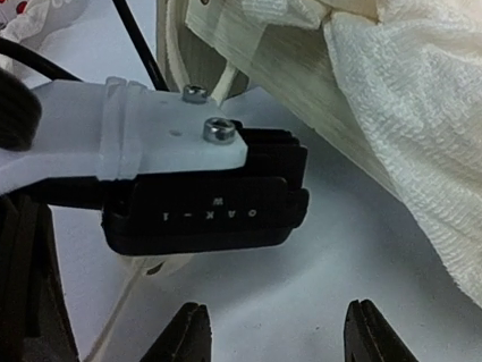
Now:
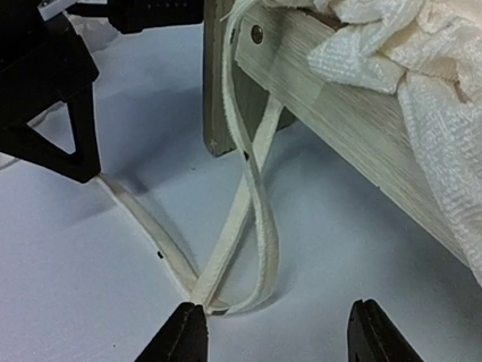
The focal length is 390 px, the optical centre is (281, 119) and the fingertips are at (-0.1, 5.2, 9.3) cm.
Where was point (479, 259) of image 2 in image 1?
[399, 174]
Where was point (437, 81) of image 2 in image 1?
[360, 17]
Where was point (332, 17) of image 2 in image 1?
out of view
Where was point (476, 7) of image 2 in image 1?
out of view
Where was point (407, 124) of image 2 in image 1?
[330, 55]
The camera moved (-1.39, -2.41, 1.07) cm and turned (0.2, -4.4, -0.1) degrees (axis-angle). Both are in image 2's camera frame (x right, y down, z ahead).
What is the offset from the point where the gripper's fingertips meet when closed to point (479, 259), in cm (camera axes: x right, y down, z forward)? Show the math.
In image 1: (399, 174)
Lens distortion: too large to triangulate
Depth ~ 10.2 cm
Right of the camera ~ 5.9 cm
Down from the camera ~ 4.2 cm
Offset = (right, down, depth) - fingertips = (5.9, 4.2, 10.2) - (-0.1, 5.2, 9.3) = (6.0, -1.0, 0.9) cm
Would closing now pinch that exact spot? no
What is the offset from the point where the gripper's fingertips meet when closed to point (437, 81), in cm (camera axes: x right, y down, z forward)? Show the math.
In image 1: (360, 17)
Lens distortion: large, but it has little effect on this depth
Without the rotation = (360, 17) rotated by (-0.2, 4.4, 0.1) degrees = (392, 17)
Parallax in y = 17 - 81 = -64 px
Pixels from centre = 17 - 119 = -102 px
Depth = (focal length * move down - pixels from centre * move ahead) / parallax = (390 * (-2.41) - (-102) * 1.07) / (-64) = (-939.9 - (-109.14)) / (-64) = -830.76 / (-64) = 13.0 cm
Right of the camera ~ 5.5 cm
Down from the camera ~ -1.4 cm
Offset = (right, down, depth) - fingertips = (5.5, -1.4, 13.0) - (-0.1, 5.2, 9.3) = (5.6, -6.6, 3.7) cm
Would closing now pinch that exact spot? no
